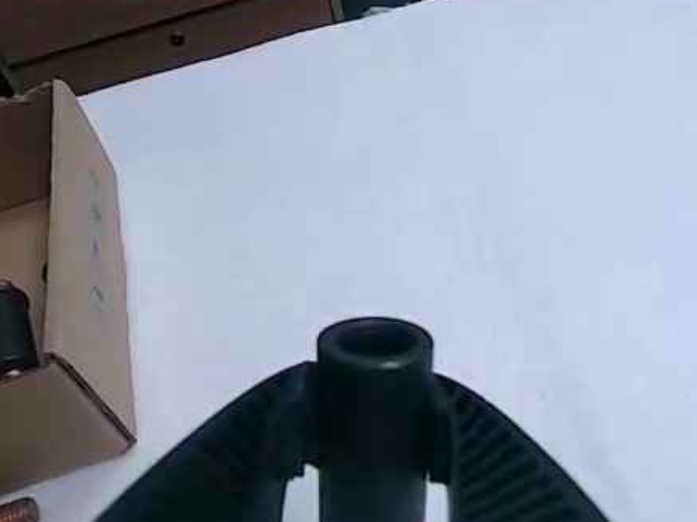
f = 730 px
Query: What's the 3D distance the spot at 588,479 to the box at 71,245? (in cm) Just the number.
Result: 16.6
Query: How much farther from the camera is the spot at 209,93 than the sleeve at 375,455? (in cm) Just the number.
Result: 22.5
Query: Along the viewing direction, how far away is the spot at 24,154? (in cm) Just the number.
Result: 30.1
